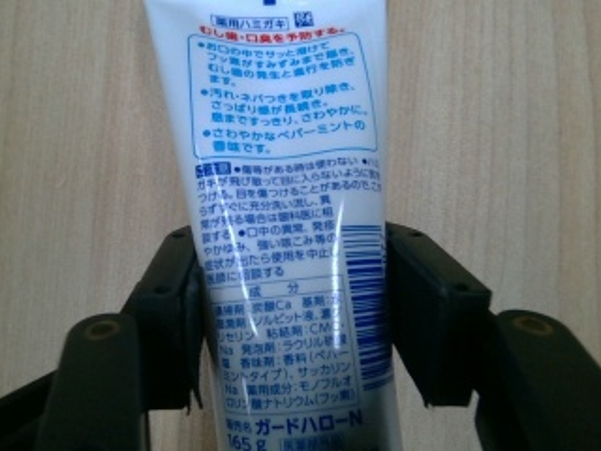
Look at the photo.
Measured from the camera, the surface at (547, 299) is 118 mm away.
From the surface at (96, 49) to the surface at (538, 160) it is 123 mm.
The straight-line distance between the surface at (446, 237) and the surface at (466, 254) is 7 mm.
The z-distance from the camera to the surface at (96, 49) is 104 mm.
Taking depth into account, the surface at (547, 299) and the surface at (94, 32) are 142 mm apart.
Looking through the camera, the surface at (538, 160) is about 117 mm away.
